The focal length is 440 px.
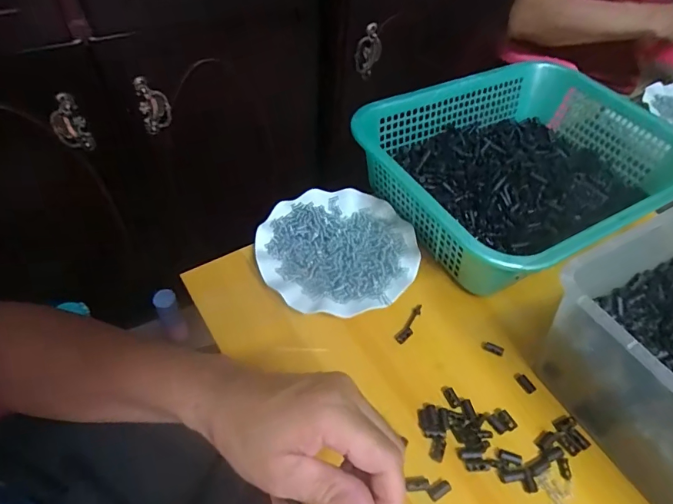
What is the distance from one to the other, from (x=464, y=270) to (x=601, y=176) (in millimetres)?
308

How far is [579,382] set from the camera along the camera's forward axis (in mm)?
426

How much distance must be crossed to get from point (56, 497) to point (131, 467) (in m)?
0.062

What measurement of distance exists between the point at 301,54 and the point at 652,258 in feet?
1.793

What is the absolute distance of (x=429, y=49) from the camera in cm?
86.9

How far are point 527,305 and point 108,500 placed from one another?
0.453 m

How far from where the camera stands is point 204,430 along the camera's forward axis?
27.1 cm

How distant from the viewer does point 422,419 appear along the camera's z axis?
1.326 feet

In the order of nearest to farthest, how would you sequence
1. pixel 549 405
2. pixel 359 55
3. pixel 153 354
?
pixel 153 354, pixel 549 405, pixel 359 55

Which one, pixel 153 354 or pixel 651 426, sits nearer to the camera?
pixel 153 354

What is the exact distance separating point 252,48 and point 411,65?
35.0 centimetres

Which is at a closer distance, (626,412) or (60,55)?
(626,412)

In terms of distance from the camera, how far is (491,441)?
39.3 centimetres

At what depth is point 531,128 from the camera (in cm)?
69.5

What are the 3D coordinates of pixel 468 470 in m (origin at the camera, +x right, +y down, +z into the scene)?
(0.114, 0.188, 0.378)

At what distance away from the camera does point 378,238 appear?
0.523m

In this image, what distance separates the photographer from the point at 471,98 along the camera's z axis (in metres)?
0.638

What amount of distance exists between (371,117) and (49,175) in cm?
47.9

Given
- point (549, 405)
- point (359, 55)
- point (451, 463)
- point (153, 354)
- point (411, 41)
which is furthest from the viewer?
point (411, 41)

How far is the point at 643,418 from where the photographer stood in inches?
15.75

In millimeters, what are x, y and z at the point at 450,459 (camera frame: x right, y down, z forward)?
(99, 180, 383)

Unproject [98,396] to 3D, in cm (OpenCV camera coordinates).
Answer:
(-17.0, 10.3, 31.4)

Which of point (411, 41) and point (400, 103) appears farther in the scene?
point (411, 41)
